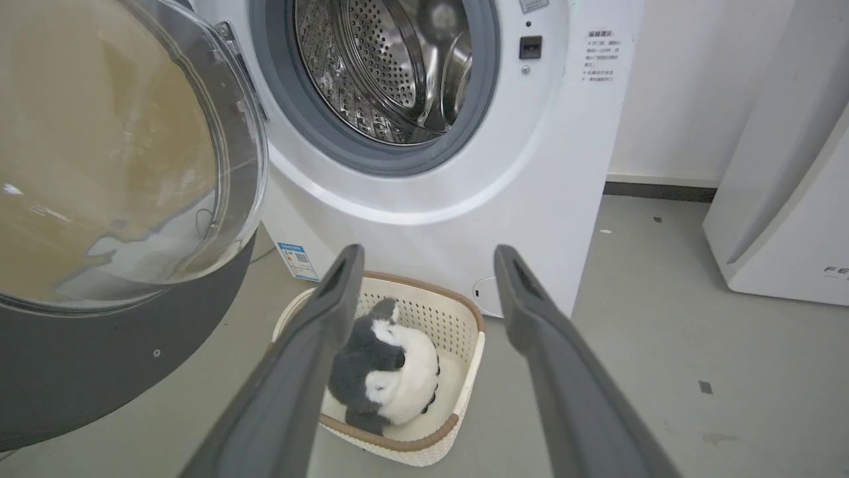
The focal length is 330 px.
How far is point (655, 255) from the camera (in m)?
0.732
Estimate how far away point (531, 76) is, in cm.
36.0
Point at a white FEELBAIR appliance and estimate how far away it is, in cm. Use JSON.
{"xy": [777, 224], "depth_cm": 50.8}
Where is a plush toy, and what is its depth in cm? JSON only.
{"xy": [385, 370], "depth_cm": 41.6}
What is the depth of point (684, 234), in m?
0.767
